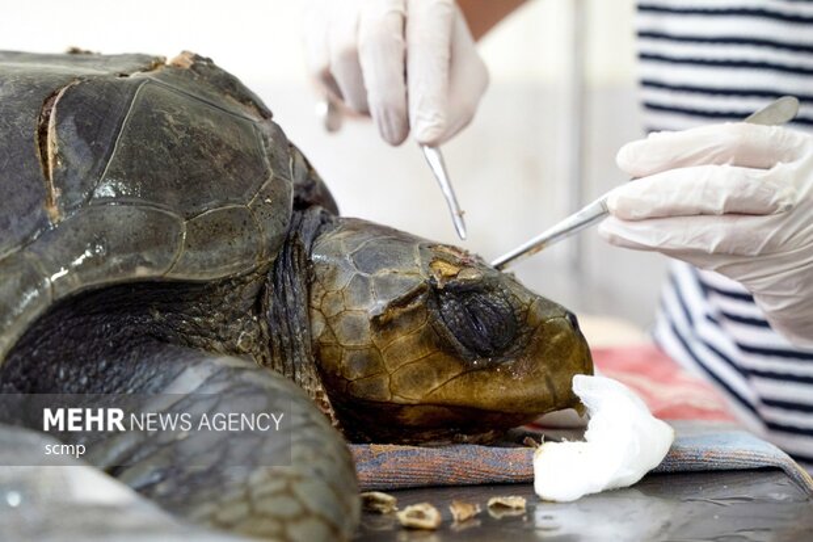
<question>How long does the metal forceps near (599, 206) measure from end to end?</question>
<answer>around 13.5 centimetres</answer>
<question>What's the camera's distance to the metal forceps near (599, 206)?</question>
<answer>around 62.3 centimetres</answer>
